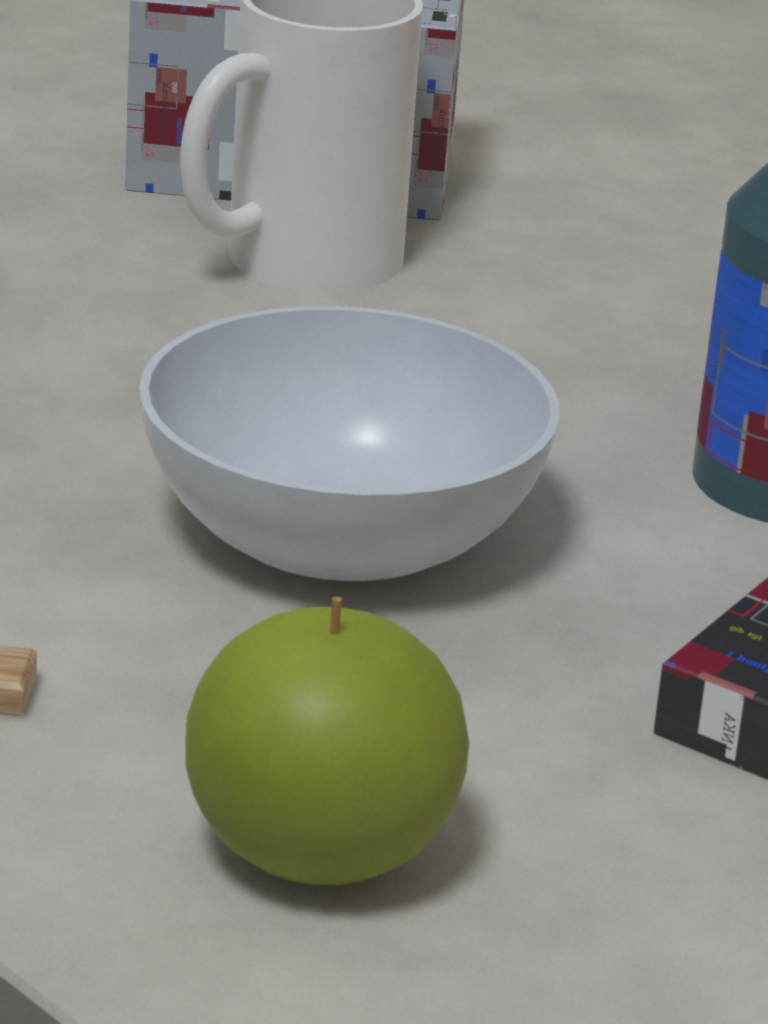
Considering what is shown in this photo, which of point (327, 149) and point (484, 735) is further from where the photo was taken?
point (327, 149)

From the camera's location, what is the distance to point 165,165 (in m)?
1.206

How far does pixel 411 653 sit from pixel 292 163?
37.6 centimetres

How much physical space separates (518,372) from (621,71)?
43.8 centimetres

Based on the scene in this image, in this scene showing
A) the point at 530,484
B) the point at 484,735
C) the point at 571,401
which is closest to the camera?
the point at 484,735

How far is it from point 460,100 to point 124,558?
17.65 inches

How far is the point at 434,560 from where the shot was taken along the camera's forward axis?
0.924 m

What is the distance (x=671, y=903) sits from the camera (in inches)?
31.60

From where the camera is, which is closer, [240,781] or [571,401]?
[240,781]

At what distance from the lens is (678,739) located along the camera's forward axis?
2.859ft

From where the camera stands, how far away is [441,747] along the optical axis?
773mm

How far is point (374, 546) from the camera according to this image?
0.903 metres

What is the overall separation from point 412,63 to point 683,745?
0.350 metres

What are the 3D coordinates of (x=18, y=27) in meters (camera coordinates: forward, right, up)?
(1.377, -0.170, 0.225)

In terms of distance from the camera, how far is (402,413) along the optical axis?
1005 millimetres

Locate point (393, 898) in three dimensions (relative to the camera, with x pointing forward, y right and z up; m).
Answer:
(0.796, 0.003, -0.104)

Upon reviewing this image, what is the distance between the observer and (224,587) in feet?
3.070

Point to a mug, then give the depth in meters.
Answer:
(313, 141), 1.109 meters
